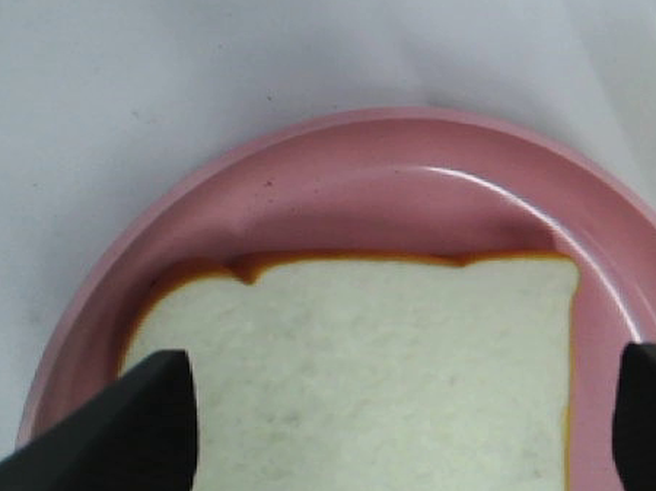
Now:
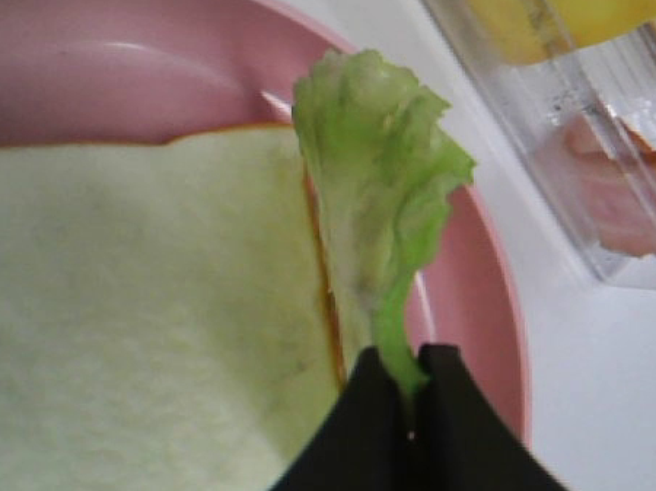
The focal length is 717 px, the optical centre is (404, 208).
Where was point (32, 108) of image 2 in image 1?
[366, 211]
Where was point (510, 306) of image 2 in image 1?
out of view
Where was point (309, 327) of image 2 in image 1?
[549, 442]
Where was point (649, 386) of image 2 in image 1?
out of view
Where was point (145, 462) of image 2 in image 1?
out of view
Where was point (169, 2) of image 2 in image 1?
[486, 143]
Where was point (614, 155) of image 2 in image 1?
out of view
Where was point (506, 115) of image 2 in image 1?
out of view
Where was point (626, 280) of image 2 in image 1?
out of view
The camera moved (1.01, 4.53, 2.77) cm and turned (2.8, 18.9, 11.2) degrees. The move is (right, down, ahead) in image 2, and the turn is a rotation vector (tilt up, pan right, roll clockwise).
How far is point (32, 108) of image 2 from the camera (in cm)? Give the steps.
Match in image 1: (366, 211)
Lens distortion: small
With the camera's turn undone = (366, 211) rotated by (-2.8, -18.9, -11.2) degrees = (122, 280)
Shift in y = 280 - 108 = 172 px
Pixels from centre = 280 - 208 = 72 px
Depth = (focal length × move down - pixels from centre × move ahead) / shift = (717 × 4.53 - 72 × 2.77) / 172 = (3248.01 - 199.44) / 172 = 3048.57 / 172 = 17.7 cm
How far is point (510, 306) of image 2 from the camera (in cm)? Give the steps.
Match in image 1: out of view, so can't triangulate
Estimated depth ≈ 21.5 cm
